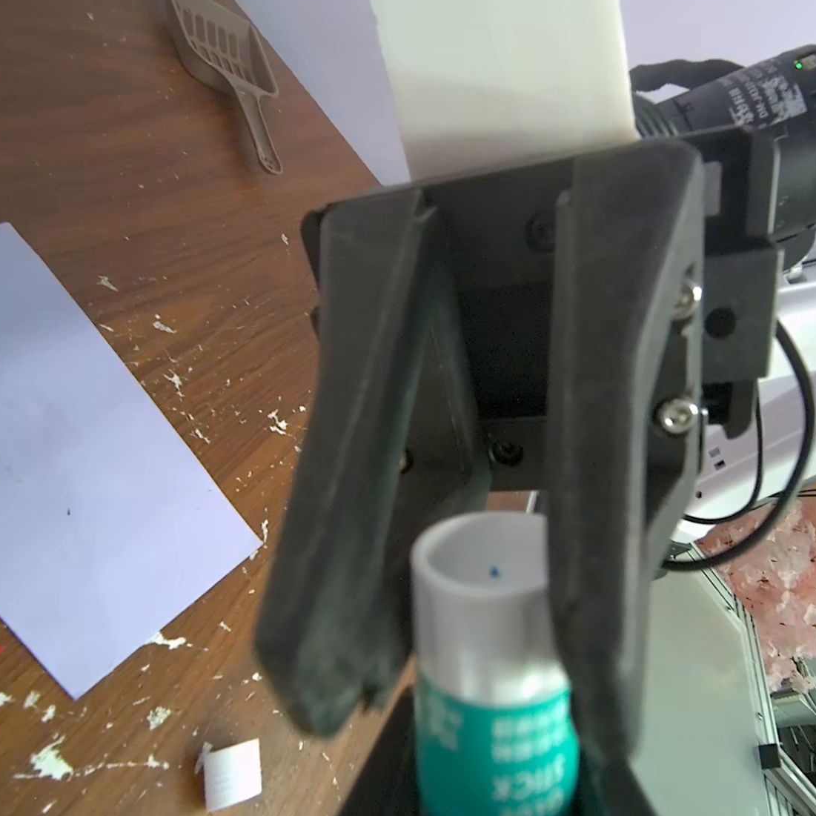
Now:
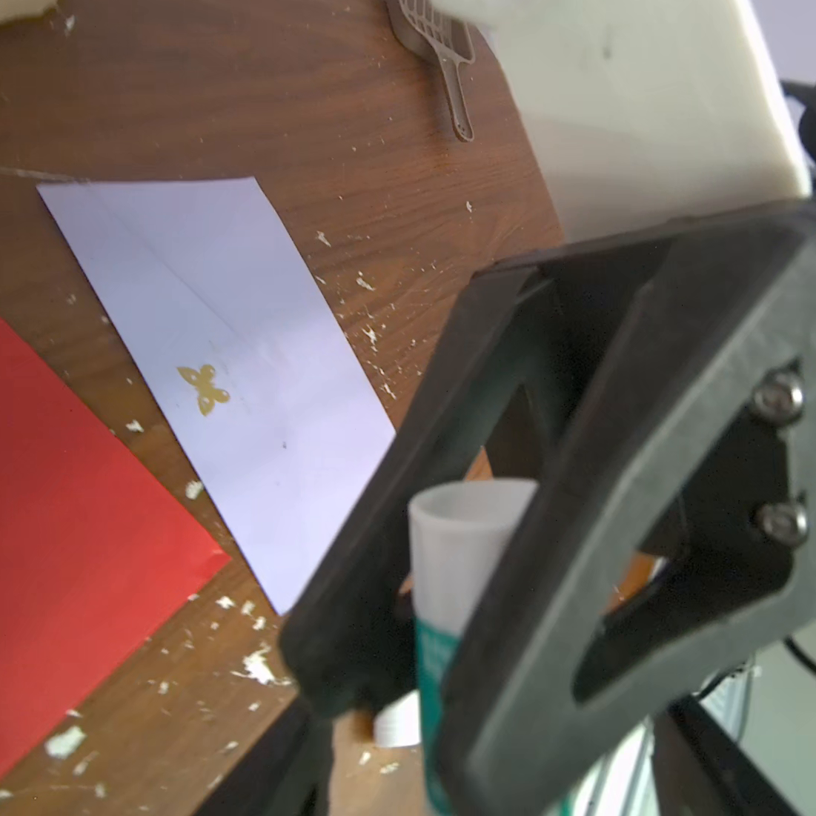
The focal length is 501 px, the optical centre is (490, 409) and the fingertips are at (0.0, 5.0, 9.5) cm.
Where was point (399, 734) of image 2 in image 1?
[236, 791]
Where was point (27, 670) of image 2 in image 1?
out of view
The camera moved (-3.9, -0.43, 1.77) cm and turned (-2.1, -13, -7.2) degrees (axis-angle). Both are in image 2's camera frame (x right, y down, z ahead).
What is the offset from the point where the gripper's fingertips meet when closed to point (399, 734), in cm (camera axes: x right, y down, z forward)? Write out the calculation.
Same point in image 1: (236, 791)
Lens distortion: small
With the camera's turn undone = (236, 791) rotated by (2.1, 13, 7.2) degrees = (332, 707)
Parallax in x = 332 - 399 = -67 px
Pixels from centre = 332 - 490 = -158 px
Depth = (focal length * move right - pixels from centre * move ahead) / parallax = (501 * (-3.9) - (-158) * 1.77) / (-67) = (-1953.9 - (-279.66)) / (-67) = -1674.24 / (-67) = 25.0 cm
Right of the camera ≈ -4.5 cm
Down from the camera ≈ 15.1 cm
From the fingertips = (right, down, depth) - fingertips = (-4.5, 15.1, 25.0) - (0.0, 5.0, 9.5) = (-4.5, 10.1, 15.5) cm
Between the fingers? no
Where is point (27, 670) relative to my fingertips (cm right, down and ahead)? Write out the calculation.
Same point in image 1: out of view, so can't triangulate
Depth ≈ 18.0 cm
Right of the camera ≈ -16.7 cm
Down from the camera ≈ 8.7 cm
From the fingertips = (right, down, depth) - fingertips = (-16.7, 8.7, 18.0) - (0.0, 5.0, 9.5) = (-16.7, 3.7, 8.5) cm
Between the fingers? no
